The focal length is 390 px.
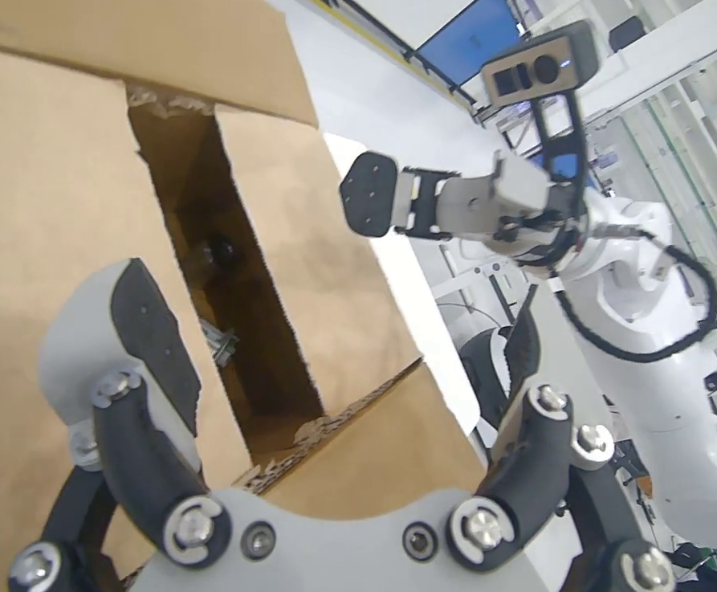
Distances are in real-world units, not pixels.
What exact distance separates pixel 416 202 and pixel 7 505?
0.842ft

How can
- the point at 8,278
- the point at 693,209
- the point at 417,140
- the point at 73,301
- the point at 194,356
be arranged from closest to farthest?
the point at 73,301 → the point at 8,278 → the point at 194,356 → the point at 417,140 → the point at 693,209

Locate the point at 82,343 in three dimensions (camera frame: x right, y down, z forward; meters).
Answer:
(-0.060, 0.010, 0.079)

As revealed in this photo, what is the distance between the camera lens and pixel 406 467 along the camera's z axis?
0.259 m

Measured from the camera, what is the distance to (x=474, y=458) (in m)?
0.321

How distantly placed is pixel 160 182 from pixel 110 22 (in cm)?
13.2

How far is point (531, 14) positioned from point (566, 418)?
651.2 cm

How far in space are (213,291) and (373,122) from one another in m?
2.504

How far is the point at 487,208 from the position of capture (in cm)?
24.5

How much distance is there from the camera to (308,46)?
2.178 m

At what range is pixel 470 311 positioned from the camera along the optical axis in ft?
8.087

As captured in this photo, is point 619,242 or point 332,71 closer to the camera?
point 619,242

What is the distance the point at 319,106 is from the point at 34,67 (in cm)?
211.0

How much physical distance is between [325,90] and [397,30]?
1.677m

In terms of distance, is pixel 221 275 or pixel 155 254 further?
pixel 221 275

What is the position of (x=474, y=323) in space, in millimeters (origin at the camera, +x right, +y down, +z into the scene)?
(719, 167, 2435)

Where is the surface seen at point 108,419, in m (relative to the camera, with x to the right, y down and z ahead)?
(-0.048, 0.024, 0.071)

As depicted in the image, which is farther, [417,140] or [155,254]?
[417,140]

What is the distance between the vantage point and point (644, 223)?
0.287 meters

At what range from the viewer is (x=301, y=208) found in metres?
0.291

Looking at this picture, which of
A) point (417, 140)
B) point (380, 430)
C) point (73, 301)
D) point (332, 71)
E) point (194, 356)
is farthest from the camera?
point (417, 140)

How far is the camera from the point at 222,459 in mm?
179

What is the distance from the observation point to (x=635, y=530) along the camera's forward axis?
0.074 m
